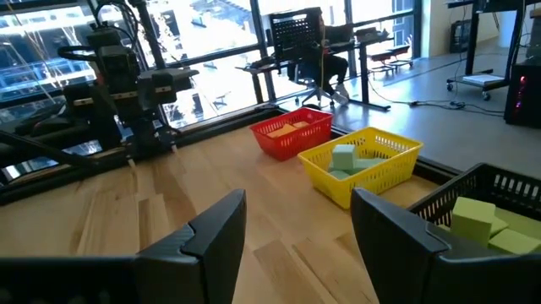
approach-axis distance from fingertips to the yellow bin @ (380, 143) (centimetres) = 34.5
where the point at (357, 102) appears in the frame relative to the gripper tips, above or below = above
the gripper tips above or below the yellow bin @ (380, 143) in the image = below
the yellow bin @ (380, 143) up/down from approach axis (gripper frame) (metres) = 0.093 down
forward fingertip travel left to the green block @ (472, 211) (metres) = 0.121
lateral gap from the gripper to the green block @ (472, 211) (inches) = 6.7 to the right
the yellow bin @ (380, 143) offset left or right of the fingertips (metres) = 0.167 to the right
